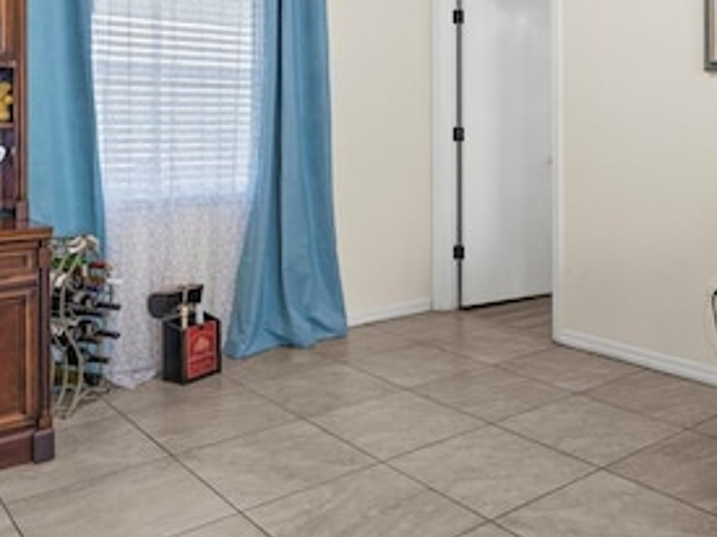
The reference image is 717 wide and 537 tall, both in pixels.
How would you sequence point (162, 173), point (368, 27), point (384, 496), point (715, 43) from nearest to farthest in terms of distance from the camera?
point (384, 496)
point (715, 43)
point (162, 173)
point (368, 27)

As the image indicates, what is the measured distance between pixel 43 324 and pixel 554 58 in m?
2.73

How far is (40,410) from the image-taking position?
2.88 metres

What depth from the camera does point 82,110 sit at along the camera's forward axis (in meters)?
3.66

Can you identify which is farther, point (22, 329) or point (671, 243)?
point (671, 243)

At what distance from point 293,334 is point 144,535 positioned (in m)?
2.07

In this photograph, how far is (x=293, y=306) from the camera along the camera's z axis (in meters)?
4.35

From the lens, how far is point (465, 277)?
5.18 metres

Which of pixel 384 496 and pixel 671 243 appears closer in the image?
pixel 384 496

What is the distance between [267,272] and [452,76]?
1.73 meters

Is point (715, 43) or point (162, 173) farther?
point (162, 173)

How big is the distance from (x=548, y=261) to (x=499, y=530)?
3599mm

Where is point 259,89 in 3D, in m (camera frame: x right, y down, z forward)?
(-0.49, -0.91, 4.18)

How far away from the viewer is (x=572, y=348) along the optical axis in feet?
13.6

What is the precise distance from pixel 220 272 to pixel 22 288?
4.84 feet

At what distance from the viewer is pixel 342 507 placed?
2.43 metres

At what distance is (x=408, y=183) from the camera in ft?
16.2

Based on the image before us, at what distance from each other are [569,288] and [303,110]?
1.69m

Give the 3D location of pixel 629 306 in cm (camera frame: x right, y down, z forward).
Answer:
(134, 19, 385)

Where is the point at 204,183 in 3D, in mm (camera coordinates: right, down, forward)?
(-752, -421, 4125)

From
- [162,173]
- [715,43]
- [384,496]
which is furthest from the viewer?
[162,173]

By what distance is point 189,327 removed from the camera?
149 inches

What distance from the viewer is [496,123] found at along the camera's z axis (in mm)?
5212
